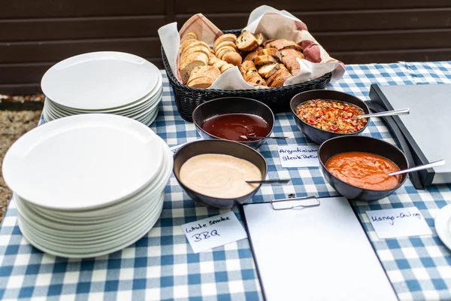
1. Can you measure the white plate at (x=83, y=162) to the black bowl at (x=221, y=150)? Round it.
1 foot
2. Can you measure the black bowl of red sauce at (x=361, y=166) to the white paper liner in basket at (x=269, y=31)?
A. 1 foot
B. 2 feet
B
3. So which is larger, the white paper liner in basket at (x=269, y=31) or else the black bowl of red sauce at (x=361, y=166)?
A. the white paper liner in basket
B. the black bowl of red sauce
A
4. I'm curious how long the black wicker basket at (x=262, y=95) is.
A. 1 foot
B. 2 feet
A
